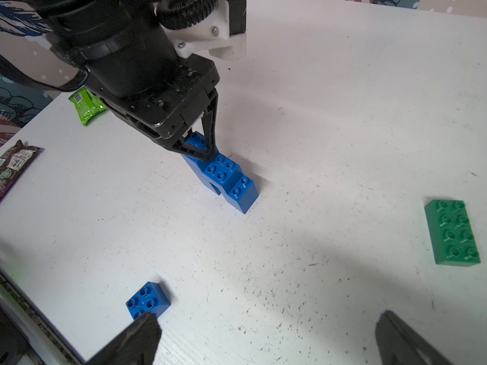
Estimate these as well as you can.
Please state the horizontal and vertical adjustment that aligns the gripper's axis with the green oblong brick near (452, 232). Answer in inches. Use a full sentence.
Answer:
To line the gripper up with the green oblong brick near (452, 232) in its own frame, it should move 7.4 in right and 1.8 in down.
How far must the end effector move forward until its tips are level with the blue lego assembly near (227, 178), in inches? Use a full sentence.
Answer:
The axial distance from the jaws to the blue lego assembly near (227, 178) is 6.8 in.
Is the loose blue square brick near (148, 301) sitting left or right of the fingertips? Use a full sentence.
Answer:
With the gripper as reference, the loose blue square brick near (148, 301) sits to the left.
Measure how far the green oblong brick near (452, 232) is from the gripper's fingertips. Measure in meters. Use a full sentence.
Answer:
The distance from the fingertips to the green oblong brick near (452, 232) is 0.232 m.
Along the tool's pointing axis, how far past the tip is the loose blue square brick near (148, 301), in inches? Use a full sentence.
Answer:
Projected onto the approach axis, the distance from the fingertips to the loose blue square brick near (148, 301) comes to 4.2 in.
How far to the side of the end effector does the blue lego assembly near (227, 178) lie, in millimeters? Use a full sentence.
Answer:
Seen from the wrist camera, the blue lego assembly near (227, 178) is offset from the fingertips by 48 mm left.
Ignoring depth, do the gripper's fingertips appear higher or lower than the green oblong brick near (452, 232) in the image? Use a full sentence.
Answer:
The gripper's fingertips are lower in the image.
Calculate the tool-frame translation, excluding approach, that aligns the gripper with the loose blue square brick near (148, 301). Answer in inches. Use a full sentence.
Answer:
To center the loose blue square brick near (148, 301) on the tool axis, the gripper moves 5.2 in left and 4.6 in down.
